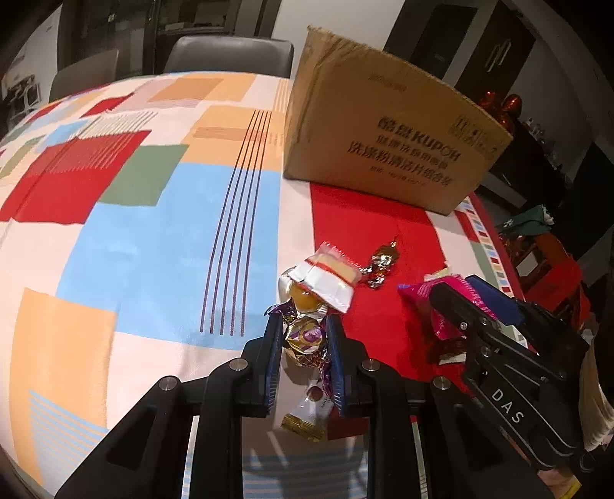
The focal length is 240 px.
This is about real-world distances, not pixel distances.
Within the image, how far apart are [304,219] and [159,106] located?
1.122 ft

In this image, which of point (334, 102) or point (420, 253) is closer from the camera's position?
point (334, 102)

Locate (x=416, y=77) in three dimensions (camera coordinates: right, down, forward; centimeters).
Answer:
(9.0, -14.7, 12.9)

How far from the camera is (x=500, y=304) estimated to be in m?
0.124

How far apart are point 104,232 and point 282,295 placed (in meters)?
0.163

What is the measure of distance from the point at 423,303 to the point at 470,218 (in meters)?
0.244

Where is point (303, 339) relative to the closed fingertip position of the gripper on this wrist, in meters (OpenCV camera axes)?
(0.000, 0.005, -0.015)

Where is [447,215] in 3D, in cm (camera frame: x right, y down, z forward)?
(20.3, -6.5, 28.7)

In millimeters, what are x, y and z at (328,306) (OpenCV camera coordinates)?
(15, 29, 147)

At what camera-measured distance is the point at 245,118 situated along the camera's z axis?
0.294m

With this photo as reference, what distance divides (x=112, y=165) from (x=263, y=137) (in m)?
0.194

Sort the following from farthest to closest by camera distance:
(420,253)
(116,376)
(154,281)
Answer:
(420,253) > (154,281) > (116,376)

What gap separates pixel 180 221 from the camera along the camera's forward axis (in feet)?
0.569

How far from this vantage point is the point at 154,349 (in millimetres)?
119

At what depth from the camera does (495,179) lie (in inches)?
76.91

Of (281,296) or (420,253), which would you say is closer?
(281,296)

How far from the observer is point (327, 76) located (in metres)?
0.138

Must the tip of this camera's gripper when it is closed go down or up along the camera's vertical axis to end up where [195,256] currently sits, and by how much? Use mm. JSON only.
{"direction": "up", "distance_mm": 38}

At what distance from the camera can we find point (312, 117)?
170mm

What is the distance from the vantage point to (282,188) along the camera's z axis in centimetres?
22.3

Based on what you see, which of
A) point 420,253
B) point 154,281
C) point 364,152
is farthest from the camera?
point 420,253

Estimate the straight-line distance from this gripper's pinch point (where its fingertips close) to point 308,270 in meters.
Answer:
0.039

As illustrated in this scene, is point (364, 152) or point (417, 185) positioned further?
point (417, 185)

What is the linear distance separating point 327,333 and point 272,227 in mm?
113

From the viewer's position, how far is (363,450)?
11.4cm

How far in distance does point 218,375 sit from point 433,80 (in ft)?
0.778

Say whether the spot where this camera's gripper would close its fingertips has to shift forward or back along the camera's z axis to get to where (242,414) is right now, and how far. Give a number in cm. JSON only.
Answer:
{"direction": "back", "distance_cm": 6.6}
